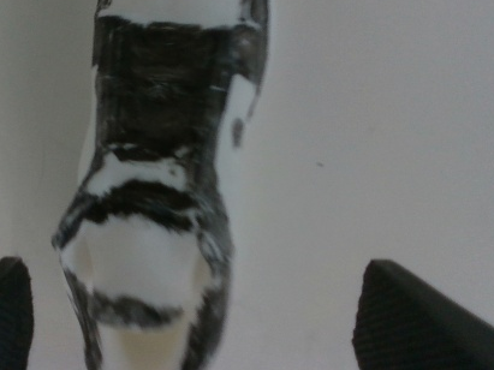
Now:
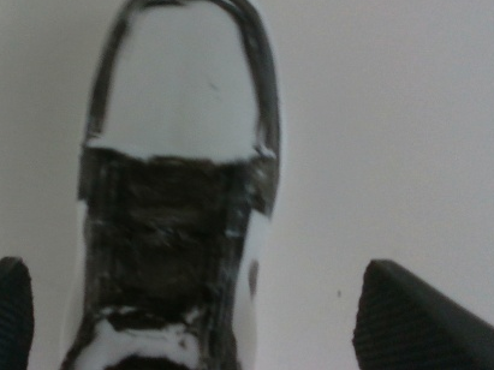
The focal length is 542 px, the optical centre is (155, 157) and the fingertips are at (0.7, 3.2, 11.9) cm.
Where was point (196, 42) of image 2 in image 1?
out of view
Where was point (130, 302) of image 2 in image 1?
[132, 140]
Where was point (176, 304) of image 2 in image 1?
[168, 143]
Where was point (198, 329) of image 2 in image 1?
[185, 161]
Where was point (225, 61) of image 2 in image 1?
out of view
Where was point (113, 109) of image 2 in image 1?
out of view
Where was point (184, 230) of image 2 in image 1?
[177, 84]
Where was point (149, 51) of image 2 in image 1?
out of view
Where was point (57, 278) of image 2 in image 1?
[78, 145]
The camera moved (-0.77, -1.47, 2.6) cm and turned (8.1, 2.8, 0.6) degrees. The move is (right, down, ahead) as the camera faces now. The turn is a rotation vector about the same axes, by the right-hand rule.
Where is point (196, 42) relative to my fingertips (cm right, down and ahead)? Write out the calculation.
Same point in image 1: out of view, so can't triangulate
Depth by eye ≈ 12.6 cm
Right of the camera = (x − centre x) × depth / focal length = (196 − 155) × 12.6 / 542 = 1.0 cm
Down from the camera = (y − centre y) × depth / focal length = (42 − 157) × 12.6 / 542 = -2.7 cm
From the fingertips = (right, down, depth) − fingertips = (1.0, -2.7, 12.6) − (0.7, 3.2, 11.9) = (0.3, -5.9, 0.7) cm
Between the fingers? no
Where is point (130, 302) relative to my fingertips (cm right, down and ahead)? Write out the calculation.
Same point in image 1: (132, 140)
Lens distortion: small
Without the rotation = (132, 140) rotated by (-8.1, -2.8, -0.6) degrees = (105, 217)
Parallax in y = 217 − 302 = -85 px
Pixels from centre = 217 − 157 = 60 px
Depth = (focal length × move down − pixels from centre × move ahead) / parallax = (542 × (-1.47) − 60 × 2.6) / (-85) = (-796.74 − 156) / (-85) = -952.74 / (-85) = 11.2 cm
Right of the camera = (x − centre x) × depth / focal length = (130 − 155) × 11.2 / 542 = -0.5 cm
Down from the camera = (y − centre y) × depth / focal length = (302 − 157) × 11.2 / 542 = 3.0 cm
From the fingertips = (right, down, depth) − fingertips = (-0.5, 3.0, 11.2) − (0.7, 3.2, 11.9) = (-1.2, -0.2, -0.7) cm
Between the fingers? yes
